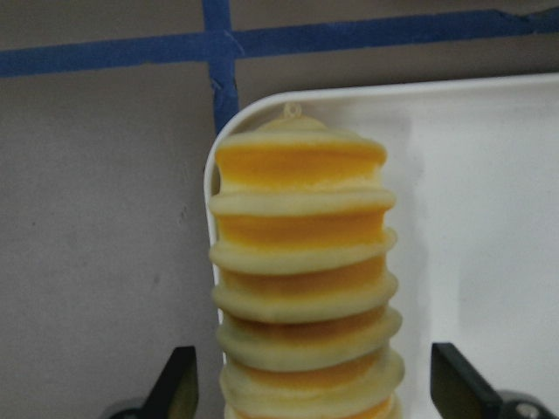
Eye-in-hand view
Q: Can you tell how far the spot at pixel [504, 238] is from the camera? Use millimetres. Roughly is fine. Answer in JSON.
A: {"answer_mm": 162}
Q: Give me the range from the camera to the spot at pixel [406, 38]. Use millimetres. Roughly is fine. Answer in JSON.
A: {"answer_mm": 149}
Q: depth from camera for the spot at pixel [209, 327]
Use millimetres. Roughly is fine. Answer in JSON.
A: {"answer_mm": 177}
